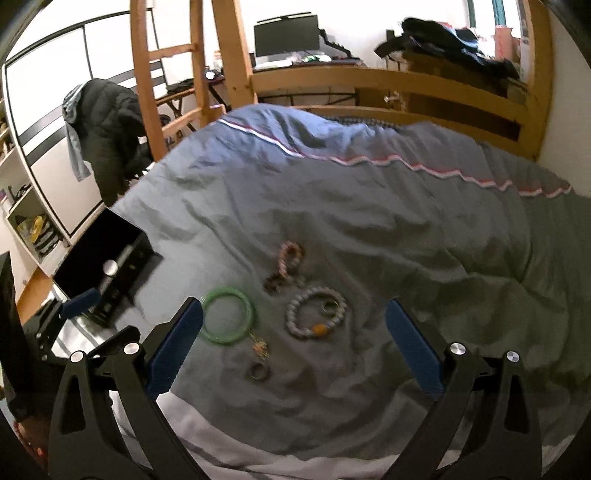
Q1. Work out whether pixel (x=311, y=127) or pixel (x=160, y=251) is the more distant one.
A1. pixel (x=311, y=127)

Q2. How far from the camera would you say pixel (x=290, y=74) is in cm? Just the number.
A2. 60.8

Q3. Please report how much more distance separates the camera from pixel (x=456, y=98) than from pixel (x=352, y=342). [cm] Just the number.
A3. 25.3

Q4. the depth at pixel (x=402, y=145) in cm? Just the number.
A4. 42.5

